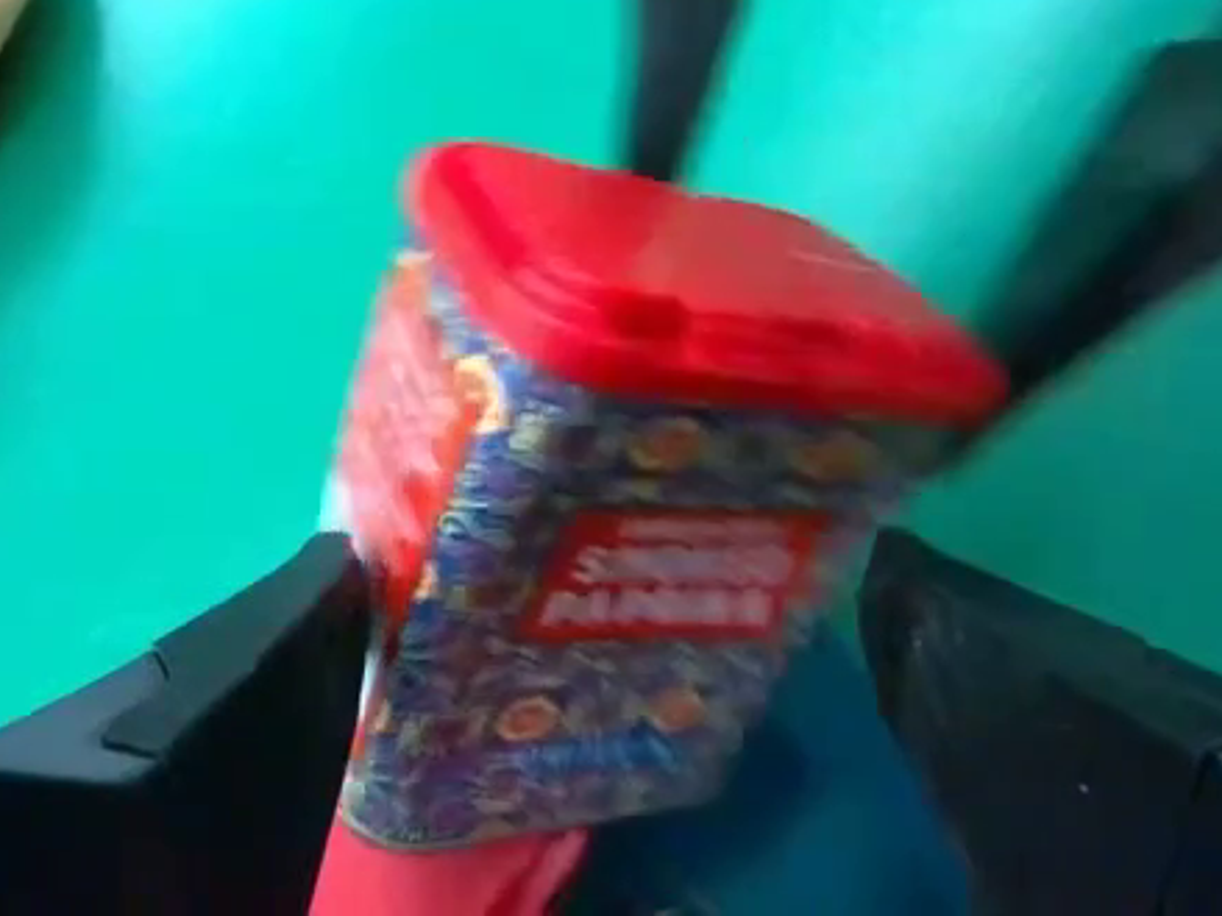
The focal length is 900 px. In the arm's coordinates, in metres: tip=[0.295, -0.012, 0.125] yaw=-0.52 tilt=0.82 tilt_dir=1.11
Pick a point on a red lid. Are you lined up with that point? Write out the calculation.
Red lid: at (672, 293)
Spot straight below the gripper: (612, 580)
Error right in the image ≈ 0.006 m
Error up in the image ≈ 0.016 m
Image right, in the arm's axes = (cos(yaw), sin(yaw)) = (cos(-0.52), sin(-0.52)) = (0.868, -0.497)
Image up, in the arm's axes = (-sin(yaw), cos(yaw)) = (0.497, 0.868)
Move = error right * image right + error up * image up = 0.006 * (0.868, -0.497) + 0.016 * (0.497, 0.868) = (0.013, 0.011) m
Target = tip + move = (0.295, -0.012) + (0.013, 0.011) = (0.308, -0.001) m
Length of the move = sqrt(0.013^2 + 0.011^2) = 0.017 m
Lined up (within 0.02 m)? 0.017 < 0.02, so yes
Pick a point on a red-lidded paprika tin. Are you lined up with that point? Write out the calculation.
Red-lidded paprika tin: at (666, 388)
Spot straight below the gripper: (612, 580)
Error right in the image ≈ 0.005 m
Error up in the image ≈ 0.007 m
Image right, in the arm's axes = (cos(yaw), sin(yaw)) = (cos(-0.52), sin(-0.52)) = (0.868, -0.497)
Image up, in the arm's axes = (-sin(yaw), cos(yaw)) = (0.497, 0.868)
Move = error right * image right + error up * image up = 0.005 * (0.868, -0.497) + 0.007 * (0.497, 0.868) = (0.008, 0.004) m
Target = tip + move = (0.295, -0.012) + (0.008, 0.004) = (0.303, -0.008) m
Length of the move = sqrt(0.008^2 + 0.004^2) = 0.009 m
Lined up (within 0.02 m)? 0.009 < 0.02, so yes
